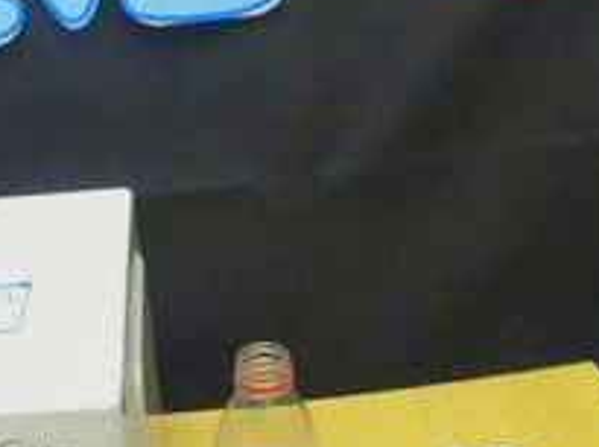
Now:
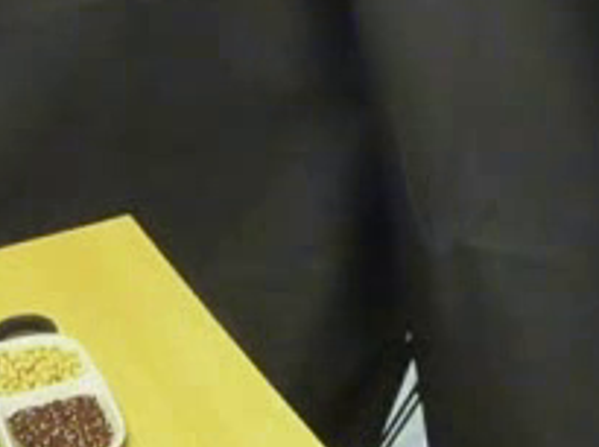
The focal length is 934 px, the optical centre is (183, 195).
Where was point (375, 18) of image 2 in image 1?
out of view
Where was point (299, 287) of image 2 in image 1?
out of view
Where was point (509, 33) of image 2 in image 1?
out of view
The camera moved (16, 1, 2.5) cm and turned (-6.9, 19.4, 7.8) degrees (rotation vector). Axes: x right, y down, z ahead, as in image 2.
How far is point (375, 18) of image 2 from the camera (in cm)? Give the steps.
In image 1: out of view, so can't triangulate
Depth by eye ≈ 81.5 cm
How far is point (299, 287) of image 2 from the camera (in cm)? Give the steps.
In image 1: out of view, so can't triangulate
Depth by eye ≈ 109.7 cm
